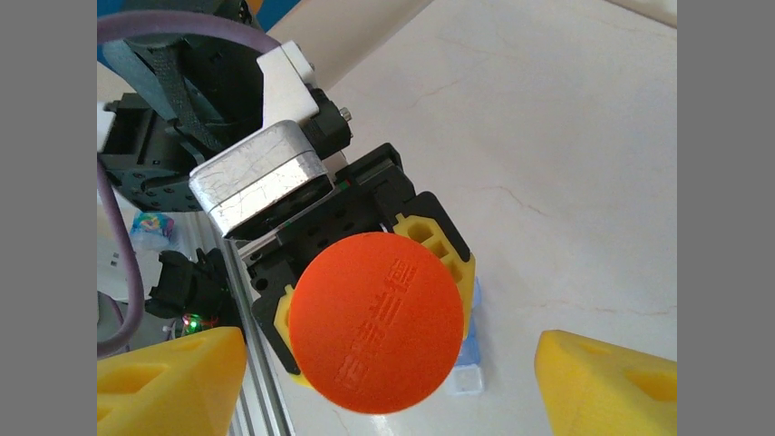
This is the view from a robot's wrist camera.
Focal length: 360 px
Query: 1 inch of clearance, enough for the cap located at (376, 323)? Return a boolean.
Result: false
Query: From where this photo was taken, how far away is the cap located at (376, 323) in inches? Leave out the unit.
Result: 3.9
